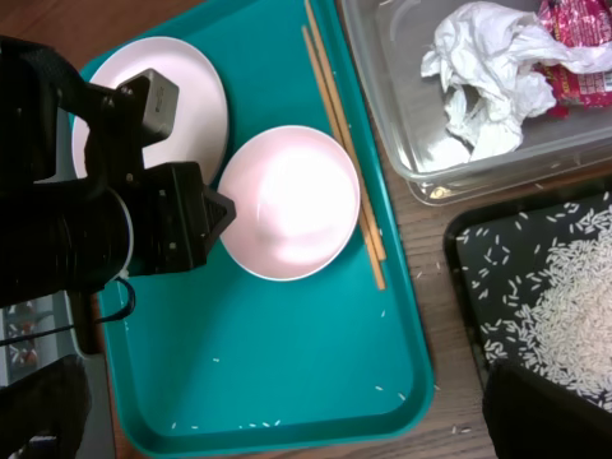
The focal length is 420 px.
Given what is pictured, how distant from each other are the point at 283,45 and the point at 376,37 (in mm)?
86

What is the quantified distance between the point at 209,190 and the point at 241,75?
0.483 ft

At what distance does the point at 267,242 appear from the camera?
14.36 inches

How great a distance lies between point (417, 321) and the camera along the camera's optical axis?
320 millimetres

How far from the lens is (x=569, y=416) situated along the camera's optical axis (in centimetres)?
7.0

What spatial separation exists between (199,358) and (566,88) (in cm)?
36.6

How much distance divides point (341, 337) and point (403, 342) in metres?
0.05

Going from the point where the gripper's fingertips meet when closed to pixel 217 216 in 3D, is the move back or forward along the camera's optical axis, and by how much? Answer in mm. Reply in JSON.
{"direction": "forward", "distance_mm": 219}

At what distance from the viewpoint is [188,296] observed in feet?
1.30

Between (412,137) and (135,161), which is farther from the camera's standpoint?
(412,137)

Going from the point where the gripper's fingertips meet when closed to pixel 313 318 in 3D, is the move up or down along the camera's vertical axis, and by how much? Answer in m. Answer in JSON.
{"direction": "down", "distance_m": 0.042}

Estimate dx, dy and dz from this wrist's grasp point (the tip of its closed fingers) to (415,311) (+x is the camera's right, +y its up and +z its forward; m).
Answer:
(0.088, -0.028, 0.226)

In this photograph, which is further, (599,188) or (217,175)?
(217,175)

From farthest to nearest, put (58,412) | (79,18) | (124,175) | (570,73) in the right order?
(79,18)
(570,73)
(124,175)
(58,412)

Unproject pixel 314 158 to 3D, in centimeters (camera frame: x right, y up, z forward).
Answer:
(0.6, 6.0, 35.4)

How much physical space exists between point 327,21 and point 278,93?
0.07 metres

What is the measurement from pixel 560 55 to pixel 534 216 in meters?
0.11

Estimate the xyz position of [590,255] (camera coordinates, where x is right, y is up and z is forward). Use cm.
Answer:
(19.9, -1.8, 29.9)

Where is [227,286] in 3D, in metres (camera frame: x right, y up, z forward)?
(-0.074, -0.053, 0.384)

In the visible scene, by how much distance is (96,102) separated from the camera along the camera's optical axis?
25.1cm

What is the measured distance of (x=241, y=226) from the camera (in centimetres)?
36.4

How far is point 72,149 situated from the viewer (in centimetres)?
43.8

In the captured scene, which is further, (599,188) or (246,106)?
(246,106)

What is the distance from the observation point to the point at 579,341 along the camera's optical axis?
29.7cm

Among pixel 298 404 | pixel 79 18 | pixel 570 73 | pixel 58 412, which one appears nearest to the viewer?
pixel 58 412

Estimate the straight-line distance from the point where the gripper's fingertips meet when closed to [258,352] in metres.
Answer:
0.29

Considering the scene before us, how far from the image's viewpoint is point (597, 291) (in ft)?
0.97
